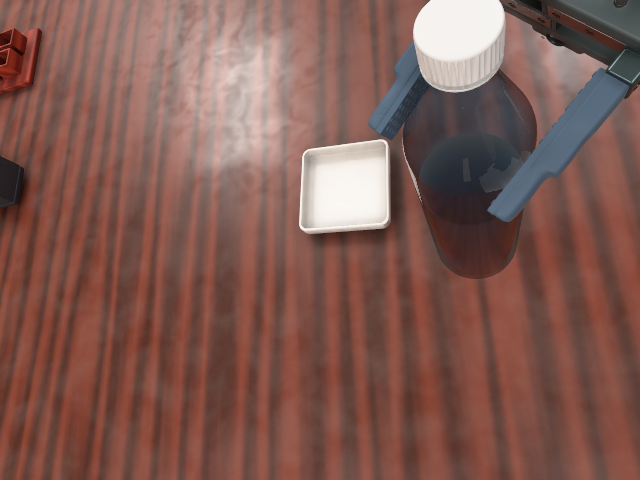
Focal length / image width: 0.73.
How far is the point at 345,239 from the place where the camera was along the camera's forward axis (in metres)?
0.557

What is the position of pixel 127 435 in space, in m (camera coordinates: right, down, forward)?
(-0.233, 0.237, 0.573)

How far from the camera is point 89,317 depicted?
25.38 inches

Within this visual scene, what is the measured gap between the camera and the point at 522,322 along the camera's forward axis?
0.469 m

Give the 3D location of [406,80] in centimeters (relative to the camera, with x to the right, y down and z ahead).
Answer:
(4.3, -8.0, 23.6)

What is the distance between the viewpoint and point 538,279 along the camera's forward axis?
18.76 inches

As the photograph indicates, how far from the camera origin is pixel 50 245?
2.324 feet

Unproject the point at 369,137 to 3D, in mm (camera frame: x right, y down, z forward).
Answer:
(61, -127, 587)

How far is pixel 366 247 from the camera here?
546 mm

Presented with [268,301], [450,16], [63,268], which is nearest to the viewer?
[450,16]

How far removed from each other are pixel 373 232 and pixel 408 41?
0.855 feet

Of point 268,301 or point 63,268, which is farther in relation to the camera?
point 63,268

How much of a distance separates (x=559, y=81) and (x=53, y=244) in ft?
2.342

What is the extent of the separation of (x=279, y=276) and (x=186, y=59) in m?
0.394

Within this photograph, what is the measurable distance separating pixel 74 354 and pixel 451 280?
49.9cm

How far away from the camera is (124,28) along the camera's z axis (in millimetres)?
803

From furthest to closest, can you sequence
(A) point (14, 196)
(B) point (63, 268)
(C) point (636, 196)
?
(A) point (14, 196)
(B) point (63, 268)
(C) point (636, 196)

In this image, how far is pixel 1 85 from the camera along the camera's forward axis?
84.7cm

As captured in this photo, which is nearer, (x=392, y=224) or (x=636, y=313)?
(x=636, y=313)

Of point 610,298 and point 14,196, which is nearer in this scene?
point 610,298

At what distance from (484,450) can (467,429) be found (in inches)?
0.90

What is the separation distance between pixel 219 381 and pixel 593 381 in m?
0.390

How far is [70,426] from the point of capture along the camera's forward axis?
1.978 ft
